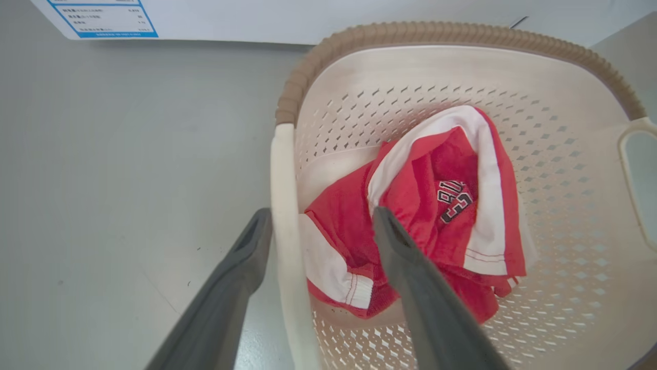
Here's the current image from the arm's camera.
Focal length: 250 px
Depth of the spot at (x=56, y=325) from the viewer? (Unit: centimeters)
The spot at (x=56, y=325) sits 22cm from the camera.
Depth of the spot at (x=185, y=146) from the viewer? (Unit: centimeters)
The spot at (x=185, y=146) sits 27cm from the camera.
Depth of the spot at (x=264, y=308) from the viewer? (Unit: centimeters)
The spot at (x=264, y=308) sits 26cm from the camera.
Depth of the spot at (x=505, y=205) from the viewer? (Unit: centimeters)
The spot at (x=505, y=205) sits 20cm from the camera.
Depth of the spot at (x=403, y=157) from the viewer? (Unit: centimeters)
The spot at (x=403, y=157) sits 20cm from the camera.
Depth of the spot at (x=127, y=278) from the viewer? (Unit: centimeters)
The spot at (x=127, y=278) sits 24cm from the camera.
